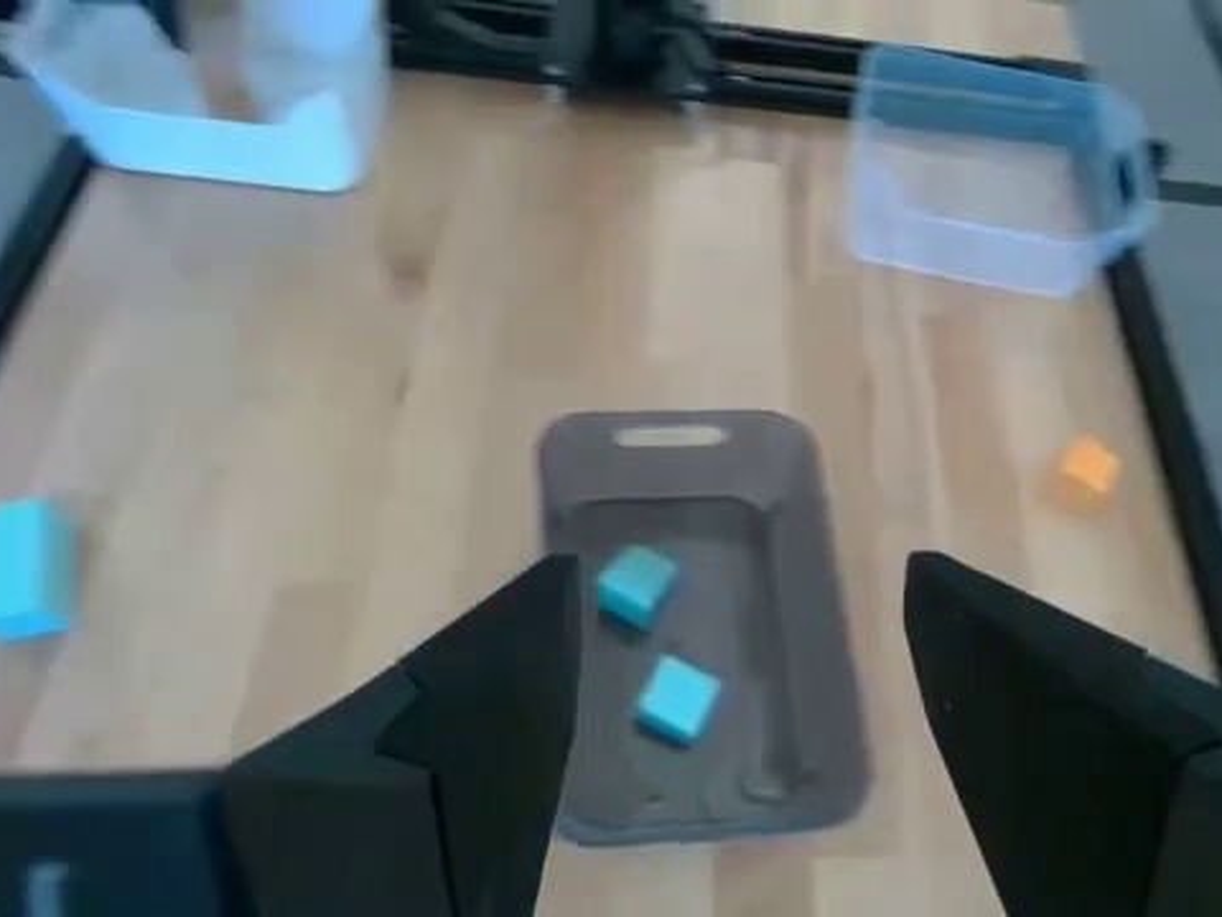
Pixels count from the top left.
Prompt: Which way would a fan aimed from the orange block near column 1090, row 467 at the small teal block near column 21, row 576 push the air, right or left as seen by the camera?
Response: left

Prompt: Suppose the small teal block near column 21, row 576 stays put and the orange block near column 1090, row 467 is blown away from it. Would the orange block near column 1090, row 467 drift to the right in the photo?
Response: yes

